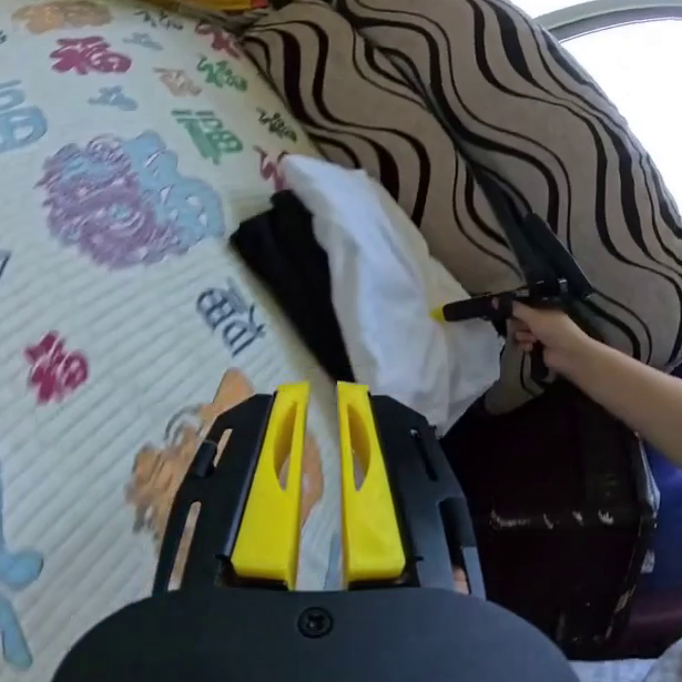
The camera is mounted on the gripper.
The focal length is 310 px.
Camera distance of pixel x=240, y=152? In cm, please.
39.7 cm.

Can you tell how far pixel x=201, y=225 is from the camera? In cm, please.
30.7 cm.

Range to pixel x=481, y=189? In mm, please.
523 mm.

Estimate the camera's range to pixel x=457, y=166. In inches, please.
20.2 in.

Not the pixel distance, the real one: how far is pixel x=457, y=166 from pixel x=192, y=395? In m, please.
0.570 m.

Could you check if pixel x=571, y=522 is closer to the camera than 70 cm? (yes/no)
Yes.

